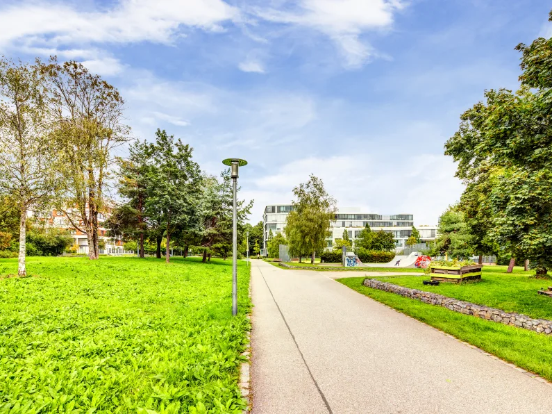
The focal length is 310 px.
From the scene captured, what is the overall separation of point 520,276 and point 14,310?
25.6 meters

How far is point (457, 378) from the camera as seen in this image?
187 inches

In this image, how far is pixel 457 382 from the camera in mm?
4615

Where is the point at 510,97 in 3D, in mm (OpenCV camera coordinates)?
(7574, -3539, 10409)

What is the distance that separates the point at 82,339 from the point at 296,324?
4.72m

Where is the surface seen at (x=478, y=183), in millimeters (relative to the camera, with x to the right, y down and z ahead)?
(11567, -1333, 18387)

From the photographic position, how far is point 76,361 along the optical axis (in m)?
4.59

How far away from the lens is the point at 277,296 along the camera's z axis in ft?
40.5

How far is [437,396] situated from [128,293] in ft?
32.4

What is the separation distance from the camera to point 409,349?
19.7 feet

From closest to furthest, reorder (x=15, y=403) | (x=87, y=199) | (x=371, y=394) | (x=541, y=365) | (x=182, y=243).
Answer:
(x=15, y=403)
(x=371, y=394)
(x=541, y=365)
(x=87, y=199)
(x=182, y=243)

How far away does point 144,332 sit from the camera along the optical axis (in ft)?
20.4

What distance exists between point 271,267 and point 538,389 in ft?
103

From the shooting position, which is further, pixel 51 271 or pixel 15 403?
pixel 51 271

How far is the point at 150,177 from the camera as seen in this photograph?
27682 mm

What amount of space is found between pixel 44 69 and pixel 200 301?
18576 mm

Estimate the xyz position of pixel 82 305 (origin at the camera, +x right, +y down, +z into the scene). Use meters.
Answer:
(-5.41, 2.74, 8.42)

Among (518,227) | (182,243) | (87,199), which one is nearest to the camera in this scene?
(518,227)

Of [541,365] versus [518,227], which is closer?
[541,365]

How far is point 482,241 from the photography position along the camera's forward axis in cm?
1698

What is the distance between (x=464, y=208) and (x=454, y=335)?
12.7 meters

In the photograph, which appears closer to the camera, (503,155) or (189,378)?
(189,378)

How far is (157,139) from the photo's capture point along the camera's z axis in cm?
3200
